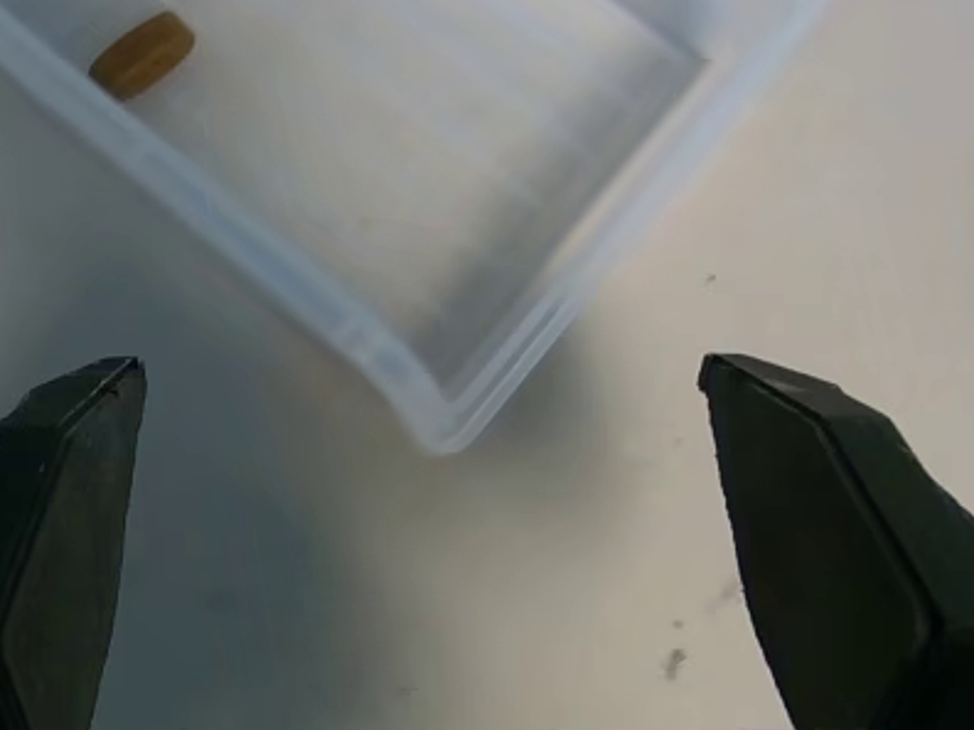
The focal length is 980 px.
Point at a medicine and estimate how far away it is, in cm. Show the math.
Position in the image: (156, 45)
Opposite edges: (104, 89), (182, 26)
Size in the image = √((182 − 104)² + (89 − 26)²) = 100 px
Actual size ≈ 1.7 cm
Distance from the camera = focal length × actual size ÷ size in the image = 980 × 1.7 ÷ 100 = 16.7 cm
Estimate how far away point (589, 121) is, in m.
0.17
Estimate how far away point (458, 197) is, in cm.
16.4
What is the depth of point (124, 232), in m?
0.16
